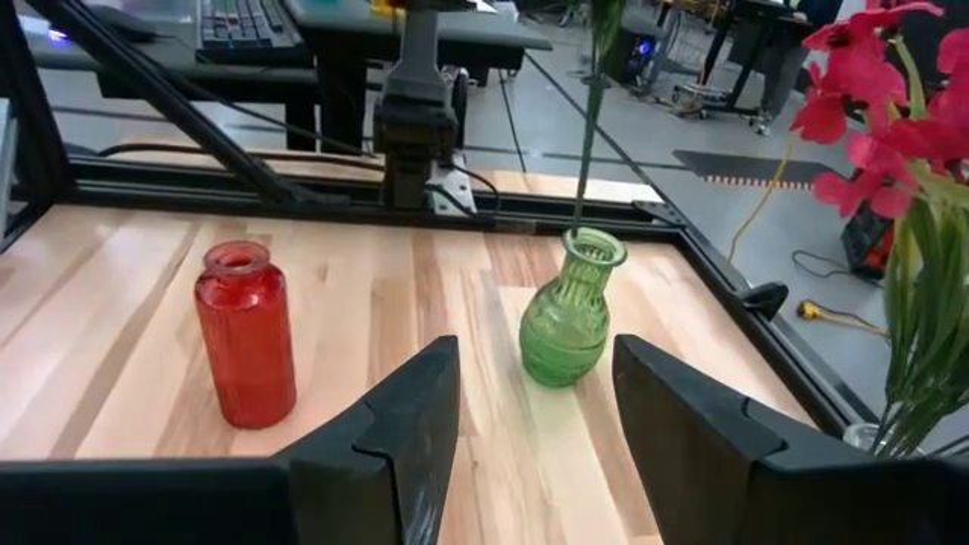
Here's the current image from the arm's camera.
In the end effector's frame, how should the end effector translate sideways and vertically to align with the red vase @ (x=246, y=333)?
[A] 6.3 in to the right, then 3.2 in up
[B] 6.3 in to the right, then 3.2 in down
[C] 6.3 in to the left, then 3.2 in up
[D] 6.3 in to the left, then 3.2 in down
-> D
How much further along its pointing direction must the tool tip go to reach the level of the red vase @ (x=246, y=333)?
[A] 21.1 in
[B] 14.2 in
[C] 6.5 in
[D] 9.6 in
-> C
